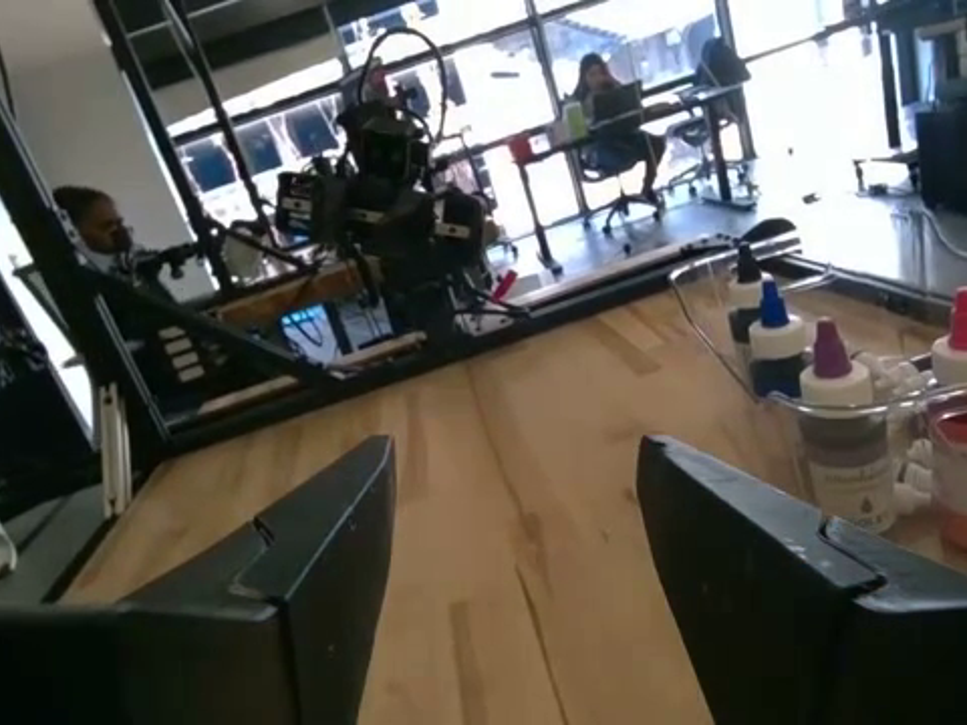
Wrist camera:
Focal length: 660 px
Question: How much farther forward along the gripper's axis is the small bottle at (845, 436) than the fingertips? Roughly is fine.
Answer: 158 mm.

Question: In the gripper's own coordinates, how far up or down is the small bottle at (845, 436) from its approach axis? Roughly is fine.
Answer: Down: 74 mm.

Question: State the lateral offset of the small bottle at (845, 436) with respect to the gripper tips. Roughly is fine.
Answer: Right: 152 mm.

